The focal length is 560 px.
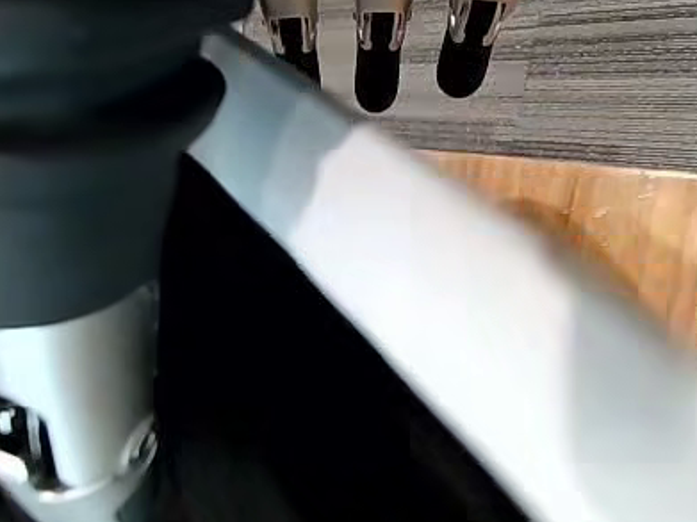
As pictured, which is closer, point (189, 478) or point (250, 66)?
point (250, 66)

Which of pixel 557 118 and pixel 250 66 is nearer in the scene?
pixel 250 66

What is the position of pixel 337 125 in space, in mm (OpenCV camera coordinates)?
(-2, -21, 86)

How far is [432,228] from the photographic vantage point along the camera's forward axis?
0.254 feet

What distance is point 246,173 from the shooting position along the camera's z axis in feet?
0.287

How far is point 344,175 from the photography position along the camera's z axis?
82 millimetres

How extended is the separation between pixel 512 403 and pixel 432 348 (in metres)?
0.012

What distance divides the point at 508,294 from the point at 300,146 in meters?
0.038

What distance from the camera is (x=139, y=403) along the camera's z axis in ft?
0.211

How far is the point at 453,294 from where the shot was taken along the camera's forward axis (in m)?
0.075

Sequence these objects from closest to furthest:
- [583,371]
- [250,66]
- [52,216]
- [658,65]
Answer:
[52,216]
[583,371]
[250,66]
[658,65]

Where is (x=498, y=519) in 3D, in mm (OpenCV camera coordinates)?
(30, 51, 116)

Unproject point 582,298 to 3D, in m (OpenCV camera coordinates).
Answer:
(0.029, 0.004, 0.071)

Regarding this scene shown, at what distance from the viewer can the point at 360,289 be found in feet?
0.265

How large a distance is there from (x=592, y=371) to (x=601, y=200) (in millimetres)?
60

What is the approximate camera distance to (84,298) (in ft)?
0.172

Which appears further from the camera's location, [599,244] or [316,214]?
[599,244]

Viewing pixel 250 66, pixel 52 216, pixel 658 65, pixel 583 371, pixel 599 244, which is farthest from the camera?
pixel 658 65

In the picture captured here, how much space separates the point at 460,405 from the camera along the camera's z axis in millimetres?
72

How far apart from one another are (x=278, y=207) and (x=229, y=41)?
0.030 meters

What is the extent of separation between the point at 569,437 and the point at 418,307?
2.3 cm

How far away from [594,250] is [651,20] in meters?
0.542

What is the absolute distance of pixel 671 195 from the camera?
0.387 feet
